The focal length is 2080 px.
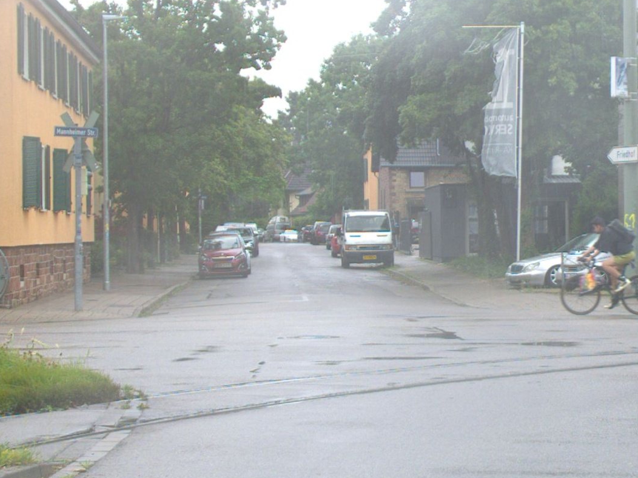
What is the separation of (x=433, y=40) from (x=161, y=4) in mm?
9911

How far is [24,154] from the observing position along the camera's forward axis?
41610 millimetres

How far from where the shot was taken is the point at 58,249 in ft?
154

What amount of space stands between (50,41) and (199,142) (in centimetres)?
2193

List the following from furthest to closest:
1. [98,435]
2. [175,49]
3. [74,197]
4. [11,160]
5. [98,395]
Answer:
[175,49], [74,197], [11,160], [98,395], [98,435]

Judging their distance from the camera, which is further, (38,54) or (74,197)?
(74,197)

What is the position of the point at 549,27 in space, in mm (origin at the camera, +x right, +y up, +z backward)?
(6351, 5782, -57036)

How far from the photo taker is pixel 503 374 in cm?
2129

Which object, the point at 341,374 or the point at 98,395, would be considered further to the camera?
the point at 341,374

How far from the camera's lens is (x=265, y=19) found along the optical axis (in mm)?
65299

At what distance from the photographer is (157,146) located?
6559 cm

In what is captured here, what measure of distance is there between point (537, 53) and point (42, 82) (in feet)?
55.3

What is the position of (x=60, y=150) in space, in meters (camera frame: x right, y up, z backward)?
(-5.87, 2.00, -47.41)

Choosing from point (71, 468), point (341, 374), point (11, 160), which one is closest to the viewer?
point (71, 468)

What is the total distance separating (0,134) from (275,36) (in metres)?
26.3

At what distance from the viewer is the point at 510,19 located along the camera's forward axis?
187ft

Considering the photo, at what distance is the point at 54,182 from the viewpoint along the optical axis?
43.6 m

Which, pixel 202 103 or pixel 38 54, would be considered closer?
pixel 38 54

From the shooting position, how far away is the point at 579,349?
25.3 m

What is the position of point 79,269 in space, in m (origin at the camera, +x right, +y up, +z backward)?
(-5.92, -0.75, -51.52)

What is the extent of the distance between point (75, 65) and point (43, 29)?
6.43m

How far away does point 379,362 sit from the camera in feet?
77.0

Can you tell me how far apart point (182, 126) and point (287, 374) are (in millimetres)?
46971
